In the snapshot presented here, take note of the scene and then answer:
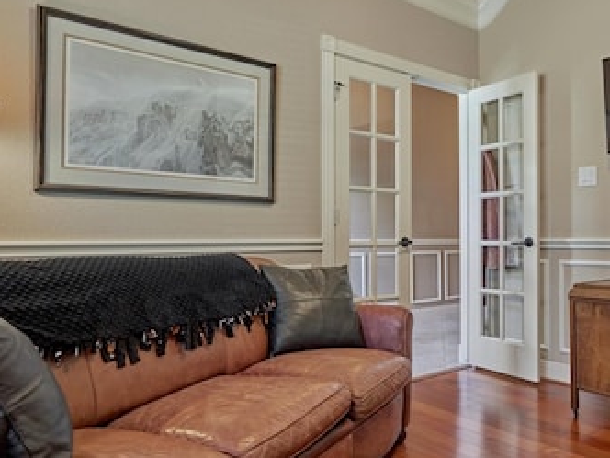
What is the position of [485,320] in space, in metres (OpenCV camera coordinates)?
(1.31, 0.67, 3.53)

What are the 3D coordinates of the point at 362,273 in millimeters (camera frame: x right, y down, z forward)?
(408, 299, 3448)

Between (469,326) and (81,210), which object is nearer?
(81,210)

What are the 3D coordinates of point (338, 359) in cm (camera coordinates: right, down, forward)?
(15, 54, 212)

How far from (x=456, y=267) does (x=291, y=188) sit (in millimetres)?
4220

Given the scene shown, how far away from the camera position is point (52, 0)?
2.43 metres

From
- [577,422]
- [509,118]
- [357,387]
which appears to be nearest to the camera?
[357,387]

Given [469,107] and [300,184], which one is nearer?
[300,184]

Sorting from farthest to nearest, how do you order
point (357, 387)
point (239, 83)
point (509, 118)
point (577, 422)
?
point (509, 118) > point (239, 83) > point (577, 422) > point (357, 387)

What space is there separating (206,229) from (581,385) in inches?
83.1

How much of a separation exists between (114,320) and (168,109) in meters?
1.19

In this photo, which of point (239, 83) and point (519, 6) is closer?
point (239, 83)

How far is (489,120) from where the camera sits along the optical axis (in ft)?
11.8

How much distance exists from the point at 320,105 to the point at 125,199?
4.00 ft

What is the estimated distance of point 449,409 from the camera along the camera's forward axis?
2.76 m

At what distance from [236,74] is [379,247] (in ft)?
4.47

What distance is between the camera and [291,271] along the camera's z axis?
8.33 ft

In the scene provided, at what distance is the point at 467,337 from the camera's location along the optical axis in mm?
3635

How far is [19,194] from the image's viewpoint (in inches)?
93.7

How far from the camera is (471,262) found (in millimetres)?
3626

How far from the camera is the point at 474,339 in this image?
357cm

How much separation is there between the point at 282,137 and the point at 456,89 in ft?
4.99

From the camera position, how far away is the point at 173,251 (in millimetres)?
2710
